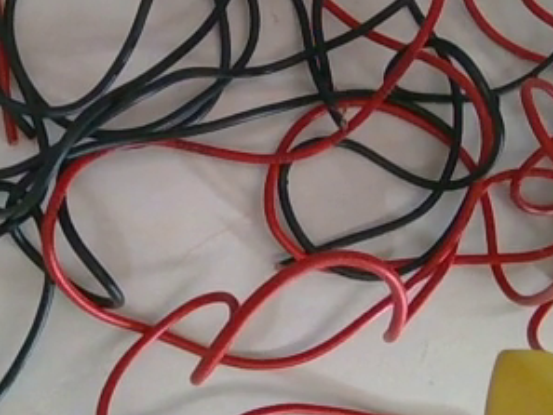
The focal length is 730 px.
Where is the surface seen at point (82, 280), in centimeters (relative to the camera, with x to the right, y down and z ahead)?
(-5.9, 2.2, 22.2)

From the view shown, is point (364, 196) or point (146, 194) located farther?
point (364, 196)

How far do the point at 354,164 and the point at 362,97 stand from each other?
23mm

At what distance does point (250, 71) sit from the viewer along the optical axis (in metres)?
0.24

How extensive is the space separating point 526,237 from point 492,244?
1.4 cm

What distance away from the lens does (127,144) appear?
22.2cm

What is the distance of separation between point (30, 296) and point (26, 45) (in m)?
0.08

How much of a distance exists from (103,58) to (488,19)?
0.14 meters

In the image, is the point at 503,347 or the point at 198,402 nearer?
the point at 198,402

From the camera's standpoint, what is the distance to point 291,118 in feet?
0.80

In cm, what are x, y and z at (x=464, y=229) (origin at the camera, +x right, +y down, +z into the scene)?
(6.3, 0.7, 25.8)

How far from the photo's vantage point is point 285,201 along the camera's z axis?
240 millimetres

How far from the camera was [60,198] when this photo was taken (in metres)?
0.21

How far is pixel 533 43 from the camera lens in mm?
273

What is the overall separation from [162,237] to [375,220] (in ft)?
0.23

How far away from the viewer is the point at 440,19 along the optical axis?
26.3cm

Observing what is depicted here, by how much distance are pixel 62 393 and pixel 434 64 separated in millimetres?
160

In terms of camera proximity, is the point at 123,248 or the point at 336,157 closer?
the point at 123,248

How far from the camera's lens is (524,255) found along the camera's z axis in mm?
261

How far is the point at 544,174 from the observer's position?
267 mm

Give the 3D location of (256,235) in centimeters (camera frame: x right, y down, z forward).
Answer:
(-0.7, 0.9, 23.9)
